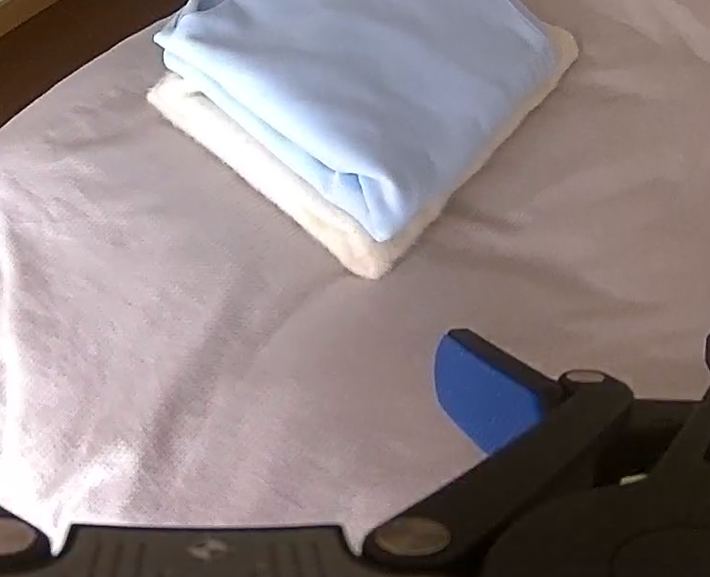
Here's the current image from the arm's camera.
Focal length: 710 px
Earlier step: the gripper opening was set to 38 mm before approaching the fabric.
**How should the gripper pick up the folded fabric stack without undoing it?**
Grip all the layers together gently and lift slowly while keeping the stack level.

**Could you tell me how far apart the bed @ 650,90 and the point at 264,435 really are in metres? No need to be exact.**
about 0.47 m

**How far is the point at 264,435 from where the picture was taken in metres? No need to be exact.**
about 0.43 m

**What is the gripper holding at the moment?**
Nothing

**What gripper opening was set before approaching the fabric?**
38 mm

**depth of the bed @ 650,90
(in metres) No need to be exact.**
about 0.61 m

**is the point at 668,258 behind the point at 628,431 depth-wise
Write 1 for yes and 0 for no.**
1

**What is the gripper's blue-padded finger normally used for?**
Grasping objects

